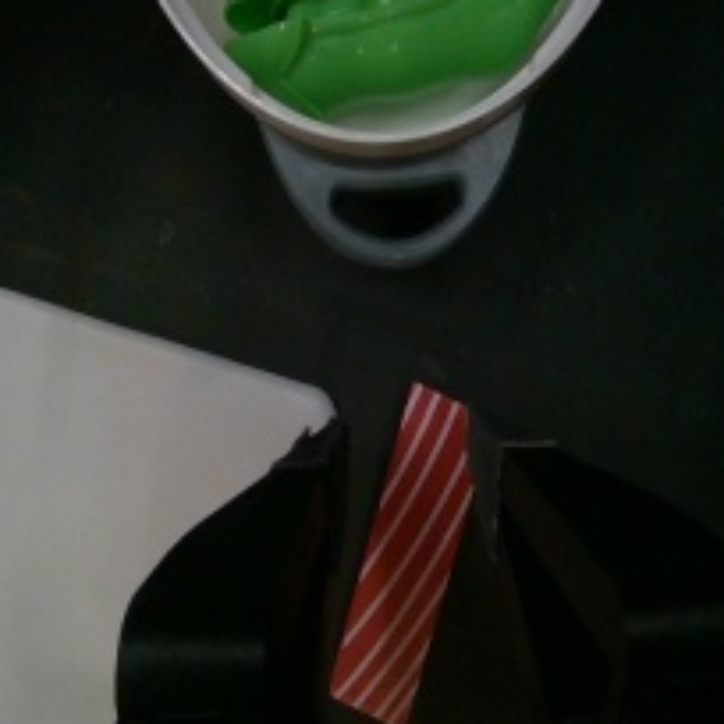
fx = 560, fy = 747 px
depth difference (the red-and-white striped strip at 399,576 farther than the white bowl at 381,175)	0.041 m
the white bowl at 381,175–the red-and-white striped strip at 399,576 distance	0.088 m
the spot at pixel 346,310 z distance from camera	0.169 m
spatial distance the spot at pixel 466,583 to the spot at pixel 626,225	0.093 m
